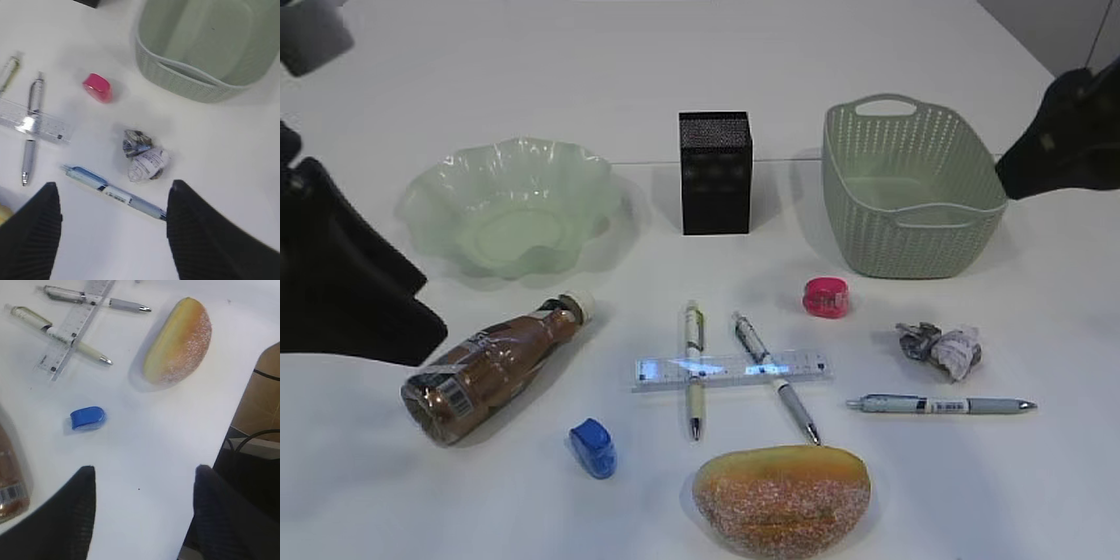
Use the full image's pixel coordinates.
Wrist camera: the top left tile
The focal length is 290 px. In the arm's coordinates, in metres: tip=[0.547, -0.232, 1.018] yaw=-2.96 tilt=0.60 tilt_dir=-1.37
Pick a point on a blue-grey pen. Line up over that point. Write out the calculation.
Blue-grey pen: at (113, 192)
Where the gripper would land: (110, 181)
Error right in the picture ≈ 0.004 m
Error up in the picture ≈ -0.012 m
Picture right, in the arm's axes = (cos(yaw), sin(yaw)) = (cos(-2.96), sin(-2.96)) = (-0.984, -0.181)
Picture up, in the arm's axes = (-sin(yaw), cos(yaw)) = (0.181, -0.984)
Move = error right × picture right + error up × picture up = 0.004 × (-0.984, -0.181) + (-0.012) × (0.181, -0.984) = (-0.006, 0.011) m
Target = tip + move = (0.547, -0.232) + (-0.006, 0.011) = (0.541, -0.221) m
Length of the move = √((-0.006)² + 0.011²) = 0.013 m
Lined up already (within 0.02 m)? 0.013 < 0.02, so yes
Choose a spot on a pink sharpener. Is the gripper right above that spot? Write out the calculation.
Pink sharpener: at (97, 87)
Where the gripper would land: (110, 181)
Error right in the picture ≈ -0.015 m
Error up in the picture ≈ 0.113 m
Picture right, in the arm's axes = (cos(yaw), sin(yaw)) = (cos(-2.96), sin(-2.96)) = (-0.984, -0.181)
Picture up, in the arm's axes = (-sin(yaw), cos(yaw)) = (0.181, -0.984)
Move = error right × picture right + error up × picture up = -0.015 × (-0.984, -0.181) + 0.113 × (0.181, -0.984) = (0.035, -0.108) m
Target = tip + move = (0.547, -0.232) + (0.035, -0.108) = (0.582, -0.340) m
Length of the move = √(0.035² + (-0.108)²) = 0.114 m
Lined up (within 0.02 m)? 0.114 ≥ 0.02, so no
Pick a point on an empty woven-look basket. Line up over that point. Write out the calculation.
Empty woven-look basket: at (189, 76)
Where the gripper would land: (110, 181)
Error right in the picture ≈ 0.085 m
Error up in the picture ≈ 0.112 m
Picture right, in the arm's axes = (cos(yaw), sin(yaw)) = (cos(-2.96), sin(-2.96)) = (-0.984, -0.181)
Picture up, in the arm's axes = (-sin(yaw), cos(yaw)) = (0.181, -0.984)
Move = error right × picture right + error up × picture up = 0.085 × (-0.984, -0.181) + 0.112 × (0.181, -0.984) = (-0.063, -0.126) m
Target = tip + move = (0.547, -0.232) + (-0.063, -0.126) = (0.484, -0.358) m
Length of the move = √((-0.063)² + (-0.126)²) = 0.141 m
Lined up already (within 0.02 m)? 0.141 ≥ 0.02, so no
